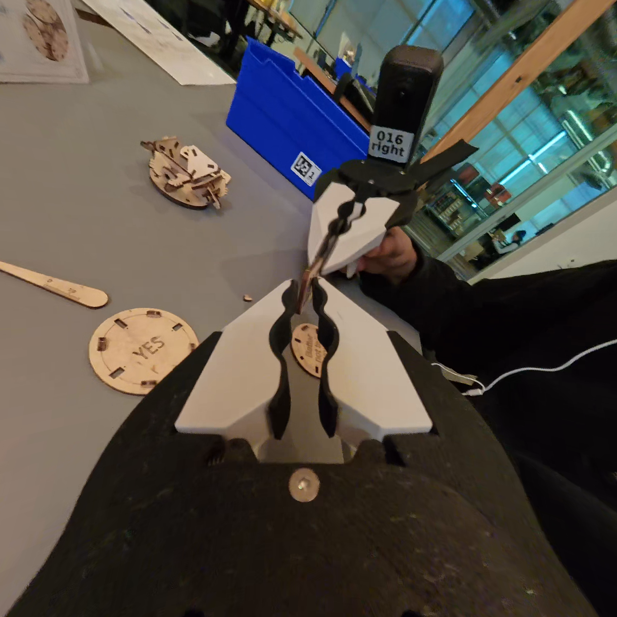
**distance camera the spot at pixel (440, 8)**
about 463.6 centimetres

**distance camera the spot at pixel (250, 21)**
about 360.4 centimetres

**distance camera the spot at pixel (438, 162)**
about 186.7 centimetres

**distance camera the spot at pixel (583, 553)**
about 16.1 centimetres

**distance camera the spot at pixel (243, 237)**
about 25.9 centimetres

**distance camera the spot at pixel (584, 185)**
about 323.9 centimetres

